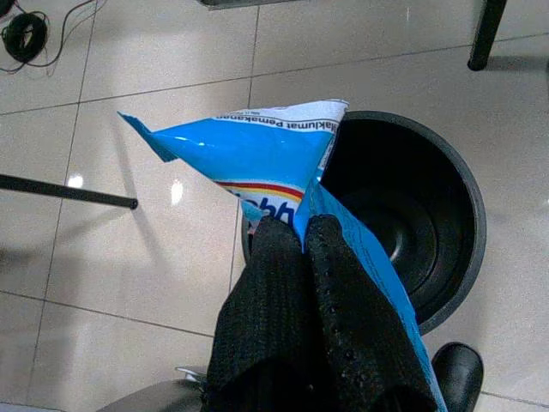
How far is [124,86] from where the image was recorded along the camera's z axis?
2.933 ft

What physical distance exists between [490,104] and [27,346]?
3.969 ft

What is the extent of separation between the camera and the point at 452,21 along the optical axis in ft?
1.97

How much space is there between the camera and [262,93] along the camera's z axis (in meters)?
0.73

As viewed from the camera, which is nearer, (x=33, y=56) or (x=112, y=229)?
(x=112, y=229)

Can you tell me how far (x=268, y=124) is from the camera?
0.320 ft

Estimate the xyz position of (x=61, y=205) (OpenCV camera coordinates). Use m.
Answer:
(-0.583, 0.006, 0.924)

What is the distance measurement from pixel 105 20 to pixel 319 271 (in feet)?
3.78

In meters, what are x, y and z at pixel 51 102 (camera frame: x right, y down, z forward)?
(-0.673, -0.301, 1.017)

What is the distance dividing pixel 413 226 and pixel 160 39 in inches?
29.56

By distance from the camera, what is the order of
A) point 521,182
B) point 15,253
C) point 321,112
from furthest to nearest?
point 15,253 > point 521,182 > point 321,112

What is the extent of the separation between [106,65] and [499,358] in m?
1.09

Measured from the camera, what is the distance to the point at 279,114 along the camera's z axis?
0.10 metres

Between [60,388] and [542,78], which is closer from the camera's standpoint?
[542,78]

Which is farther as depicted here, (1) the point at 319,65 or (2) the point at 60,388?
(2) the point at 60,388

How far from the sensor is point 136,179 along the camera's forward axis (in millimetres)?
828

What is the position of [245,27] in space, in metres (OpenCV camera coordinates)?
(-0.069, -0.394, 0.769)

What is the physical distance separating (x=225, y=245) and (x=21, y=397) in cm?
72.5

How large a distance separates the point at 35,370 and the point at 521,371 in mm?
1076

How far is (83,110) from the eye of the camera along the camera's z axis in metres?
0.95

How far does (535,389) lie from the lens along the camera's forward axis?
19.43 inches

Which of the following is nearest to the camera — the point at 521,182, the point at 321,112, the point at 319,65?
the point at 321,112

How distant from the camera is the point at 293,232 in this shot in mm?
89
